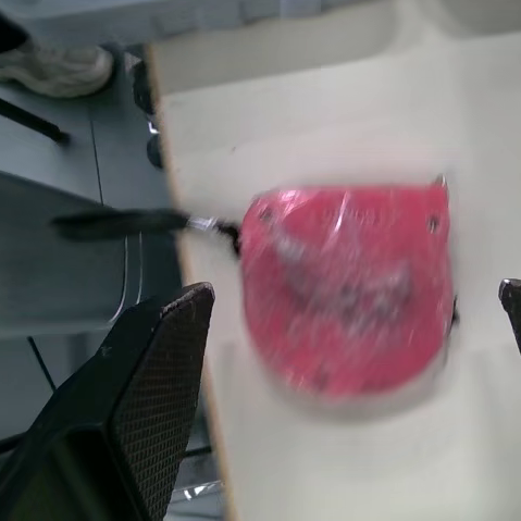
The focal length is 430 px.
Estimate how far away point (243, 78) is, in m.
0.134
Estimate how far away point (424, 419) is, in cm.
12.4
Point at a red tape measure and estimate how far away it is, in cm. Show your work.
Pixel: (348, 287)
Opposite edges: (341, 186), (353, 397)
Size in the image = sqrt((353 - 341)^2 + (397 - 186)^2) = 211 px
Physical size ≈ 5.5 cm
Distance = focal length * physical size / size in the image = 430 * 5.5 / 211 = 11.2 cm
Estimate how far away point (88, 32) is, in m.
0.118
